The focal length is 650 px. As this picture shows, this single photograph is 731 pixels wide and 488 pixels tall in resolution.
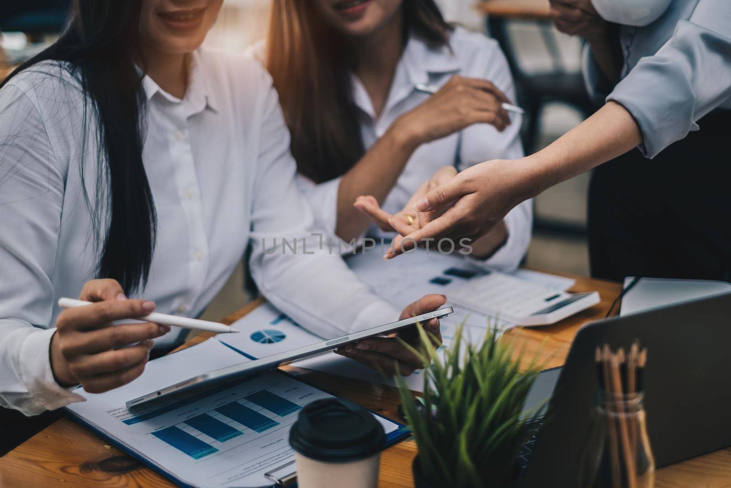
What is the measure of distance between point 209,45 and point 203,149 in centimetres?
25

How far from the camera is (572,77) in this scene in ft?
9.76

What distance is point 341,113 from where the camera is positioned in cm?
136

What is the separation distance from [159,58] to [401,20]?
2.03ft

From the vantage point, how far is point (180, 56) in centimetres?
107

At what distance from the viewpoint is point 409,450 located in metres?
0.68

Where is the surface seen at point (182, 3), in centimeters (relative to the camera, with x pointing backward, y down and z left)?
(-92, -34, 26)

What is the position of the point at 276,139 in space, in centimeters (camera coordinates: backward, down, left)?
(-124, -20, 17)

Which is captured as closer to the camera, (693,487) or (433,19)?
(693,487)

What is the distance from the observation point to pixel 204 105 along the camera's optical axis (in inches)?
43.0

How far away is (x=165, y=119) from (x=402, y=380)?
67 centimetres

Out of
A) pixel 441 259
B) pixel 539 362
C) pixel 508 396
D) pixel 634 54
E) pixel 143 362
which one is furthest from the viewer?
pixel 441 259

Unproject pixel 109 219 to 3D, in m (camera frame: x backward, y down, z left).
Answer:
(-0.92, -0.03, 0.36)

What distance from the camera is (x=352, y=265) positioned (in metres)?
1.24

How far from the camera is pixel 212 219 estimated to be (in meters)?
1.09

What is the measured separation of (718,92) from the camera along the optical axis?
85 centimetres

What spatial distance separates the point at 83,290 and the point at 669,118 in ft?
2.36

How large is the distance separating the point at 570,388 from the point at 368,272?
69 centimetres

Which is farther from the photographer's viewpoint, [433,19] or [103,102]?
[433,19]

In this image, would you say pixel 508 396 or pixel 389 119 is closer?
pixel 508 396

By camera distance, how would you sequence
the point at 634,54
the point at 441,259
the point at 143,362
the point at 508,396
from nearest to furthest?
the point at 508,396, the point at 143,362, the point at 634,54, the point at 441,259

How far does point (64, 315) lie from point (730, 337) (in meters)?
0.63

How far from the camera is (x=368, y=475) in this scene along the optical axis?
544 mm
